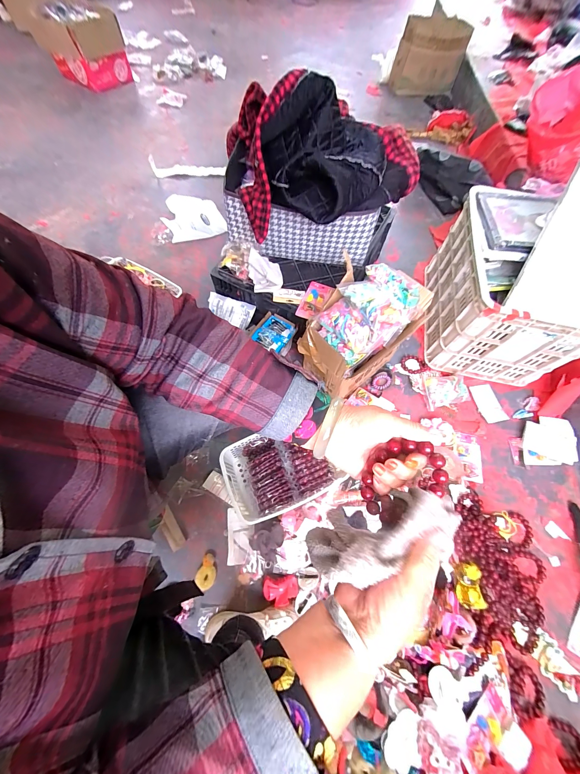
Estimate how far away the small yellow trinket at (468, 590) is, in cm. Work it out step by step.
Edge pixels: (464, 562), (473, 611)
Actual size ≈ 11.1 cm
Size in pixels = √((473 − 464)² + (611 − 562)²) = 50 px
Focal length ≈ 270 px
Depth = focal length × actual size ÷ size in pixels = 270 × 11.1 ÷ 50 = 59.9 cm
